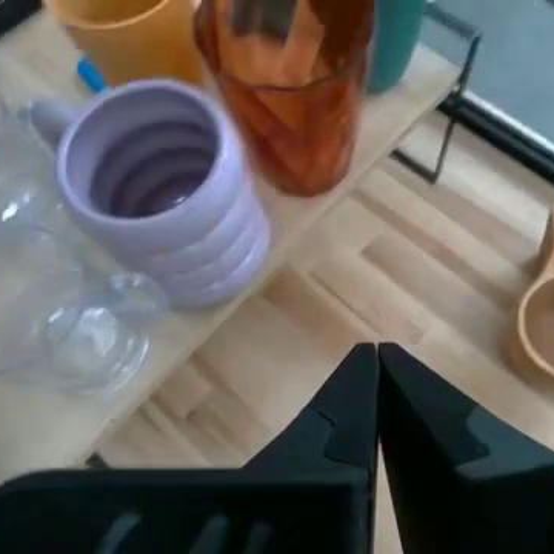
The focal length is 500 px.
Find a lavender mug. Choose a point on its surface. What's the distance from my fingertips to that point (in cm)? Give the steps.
Where the fingertips would meet: pixel (383, 361), depth ~ 10.9 cm
Lavender mug: pixel (156, 177), depth ~ 27.6 cm
Forward = object depth - fingertip depth = 27.6 - 10.9 = 16.7 cm
Right of the fingertips ~ -11.0 cm
Down from the fingertips ~ -7.3 cm
Total distance = sqrt(forward**2 + right**2 + down**2) = sqrt(16.7**2 + (-11.0)**2 + (-7.3)**2) = 21.3 cm
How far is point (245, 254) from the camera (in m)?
0.273
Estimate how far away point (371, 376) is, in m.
0.085
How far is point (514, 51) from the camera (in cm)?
169.5
